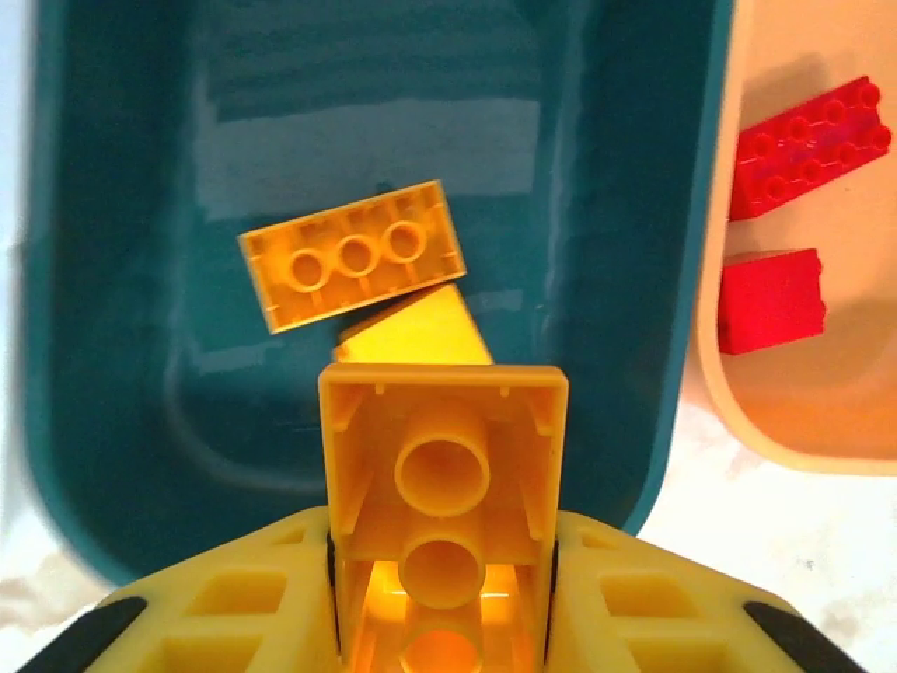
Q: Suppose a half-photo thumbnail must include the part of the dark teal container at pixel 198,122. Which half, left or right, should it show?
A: Left.
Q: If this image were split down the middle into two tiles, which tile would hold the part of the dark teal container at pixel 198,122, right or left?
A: Left.
